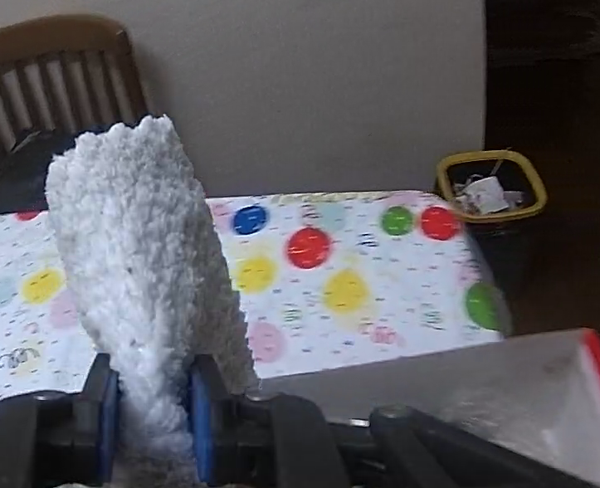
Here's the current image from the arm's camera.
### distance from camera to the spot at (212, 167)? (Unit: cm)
140.6 centimeters

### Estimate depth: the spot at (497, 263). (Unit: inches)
52.6 inches

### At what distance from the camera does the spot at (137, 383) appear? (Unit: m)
0.122 meters

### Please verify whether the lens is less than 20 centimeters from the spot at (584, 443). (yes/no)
no

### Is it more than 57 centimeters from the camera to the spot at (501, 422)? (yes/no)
no

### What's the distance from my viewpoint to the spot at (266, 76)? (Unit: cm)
126.7 centimeters

